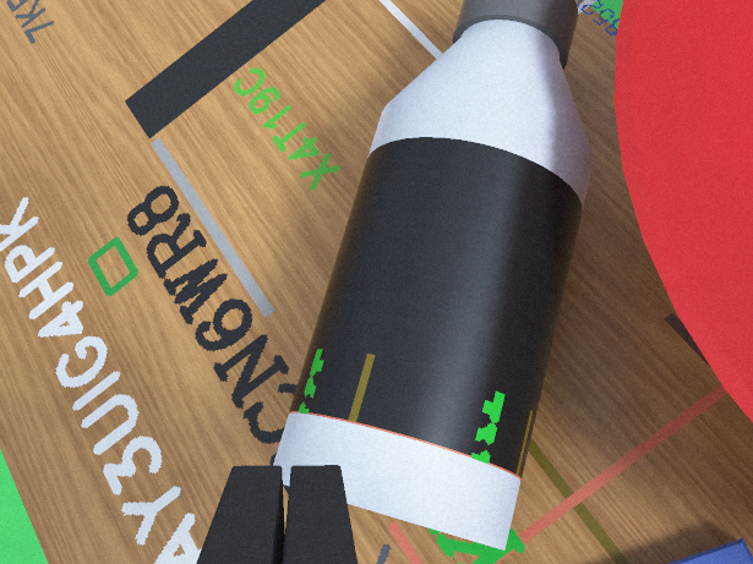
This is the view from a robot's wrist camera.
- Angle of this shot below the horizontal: 64°
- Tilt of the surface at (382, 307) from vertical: 80°
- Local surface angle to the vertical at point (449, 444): 57°
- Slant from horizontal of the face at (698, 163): 50°
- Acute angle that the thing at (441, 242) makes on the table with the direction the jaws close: 73°
